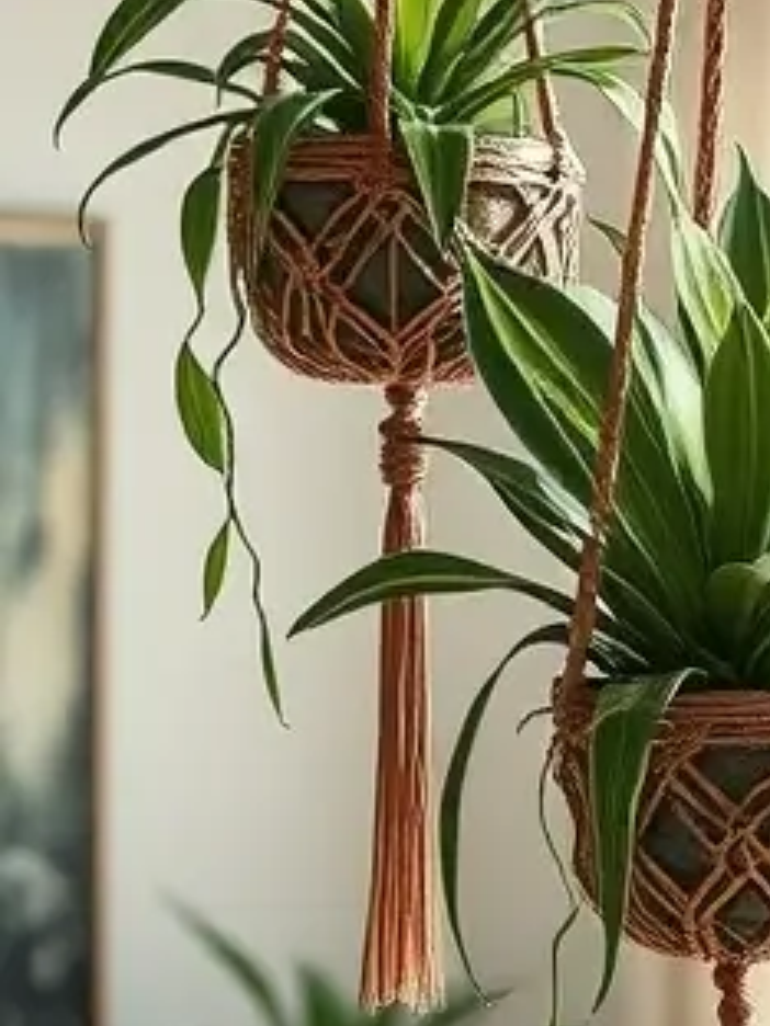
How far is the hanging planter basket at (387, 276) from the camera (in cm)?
167.6
